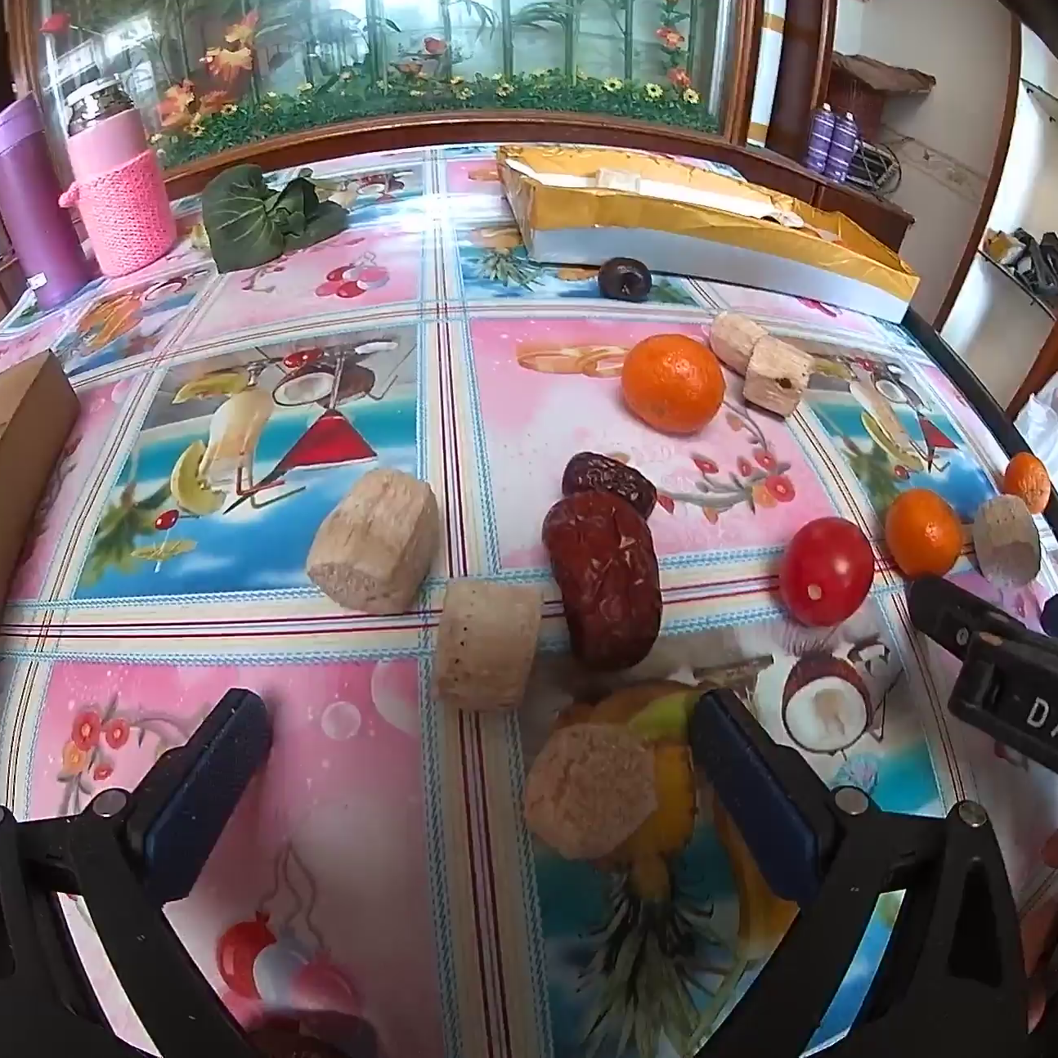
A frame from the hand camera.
If I poke the left side of the tomato at (826, 576), as seen in the image, does it move closer to the dark red date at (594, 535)?

No

If this photo were mirrored by mistake, on which side of the tomato at (826, 576) would the dark red date appear, right or left?

Right

